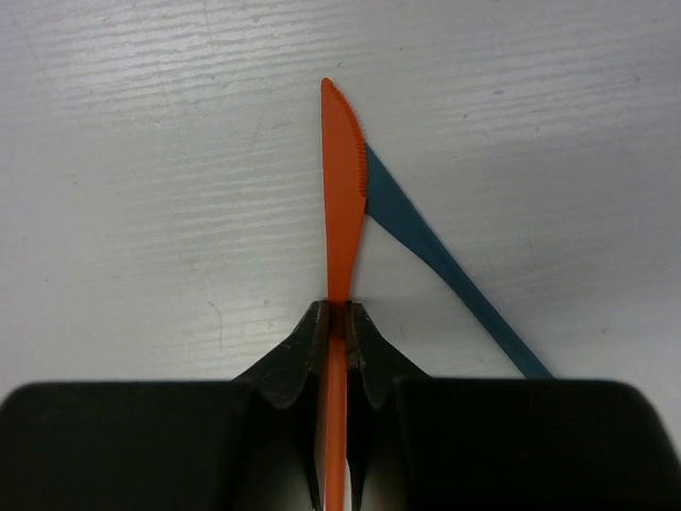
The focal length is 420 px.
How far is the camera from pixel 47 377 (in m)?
0.168

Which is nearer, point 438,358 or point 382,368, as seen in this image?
point 382,368

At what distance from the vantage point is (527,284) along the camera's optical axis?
0.473 feet

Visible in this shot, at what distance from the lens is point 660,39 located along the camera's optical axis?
0.395 ft

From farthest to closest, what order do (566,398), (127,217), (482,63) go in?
1. (127,217)
2. (482,63)
3. (566,398)

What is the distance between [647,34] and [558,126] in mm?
33

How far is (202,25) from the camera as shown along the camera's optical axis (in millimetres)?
127

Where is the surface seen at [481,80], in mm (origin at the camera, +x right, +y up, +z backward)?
(44, 53, -127)

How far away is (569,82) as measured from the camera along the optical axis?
125mm

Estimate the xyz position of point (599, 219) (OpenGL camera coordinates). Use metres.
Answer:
(0.086, 0.011, -0.136)

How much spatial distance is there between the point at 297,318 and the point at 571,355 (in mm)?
101

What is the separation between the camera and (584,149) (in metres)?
0.130

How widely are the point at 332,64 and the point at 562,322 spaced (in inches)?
4.61

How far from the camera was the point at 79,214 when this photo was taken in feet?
0.483

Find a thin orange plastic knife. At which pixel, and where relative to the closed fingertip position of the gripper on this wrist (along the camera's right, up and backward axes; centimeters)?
(343, 181), offset (0.2, 4.4, 1.3)

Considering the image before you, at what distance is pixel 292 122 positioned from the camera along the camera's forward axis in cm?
13.4

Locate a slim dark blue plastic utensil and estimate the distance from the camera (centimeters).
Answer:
[426, 240], 14.1 centimeters

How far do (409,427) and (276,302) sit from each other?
0.382 feet

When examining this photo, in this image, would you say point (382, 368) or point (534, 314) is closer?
point (382, 368)
